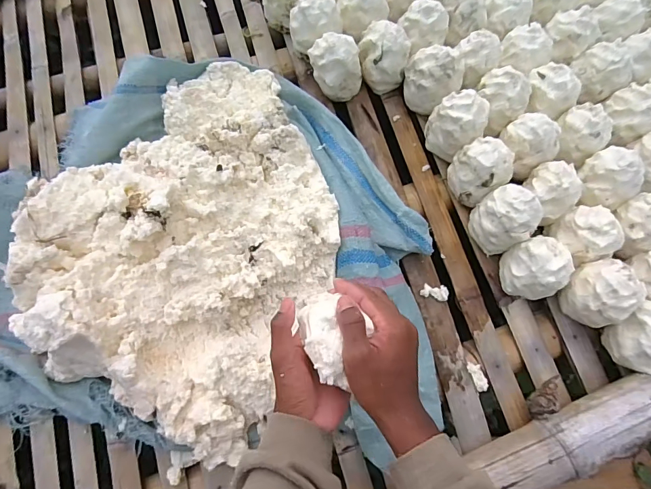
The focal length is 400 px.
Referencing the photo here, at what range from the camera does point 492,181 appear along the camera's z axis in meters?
0.601

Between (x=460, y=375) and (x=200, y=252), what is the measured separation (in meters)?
0.422

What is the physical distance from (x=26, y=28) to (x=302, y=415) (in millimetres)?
859

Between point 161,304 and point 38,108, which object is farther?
point 38,108

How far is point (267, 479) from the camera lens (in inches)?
13.86

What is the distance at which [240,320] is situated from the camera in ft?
1.962

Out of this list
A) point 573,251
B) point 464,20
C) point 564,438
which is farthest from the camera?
point 464,20

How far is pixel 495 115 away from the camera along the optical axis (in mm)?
634

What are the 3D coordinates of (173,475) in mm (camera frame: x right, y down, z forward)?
(-207, 313, 554)

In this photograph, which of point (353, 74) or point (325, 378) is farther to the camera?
point (353, 74)

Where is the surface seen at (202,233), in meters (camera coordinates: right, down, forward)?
(-0.184, -0.017, 0.591)

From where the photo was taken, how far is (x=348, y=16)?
26.57 inches

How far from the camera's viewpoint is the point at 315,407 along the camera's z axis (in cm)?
39.8

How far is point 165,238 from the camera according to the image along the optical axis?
57.5 cm

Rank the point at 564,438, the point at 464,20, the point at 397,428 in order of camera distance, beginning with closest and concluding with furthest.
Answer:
1. the point at 397,428
2. the point at 564,438
3. the point at 464,20

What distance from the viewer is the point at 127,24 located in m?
0.737

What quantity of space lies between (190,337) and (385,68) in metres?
0.531

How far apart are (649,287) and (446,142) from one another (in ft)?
1.147

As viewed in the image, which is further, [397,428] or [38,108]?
[38,108]

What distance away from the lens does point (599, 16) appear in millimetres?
663

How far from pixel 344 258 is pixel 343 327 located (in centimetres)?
21.4

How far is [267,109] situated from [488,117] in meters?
0.362

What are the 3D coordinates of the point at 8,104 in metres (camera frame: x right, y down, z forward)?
(-0.564, -0.249, 0.682)
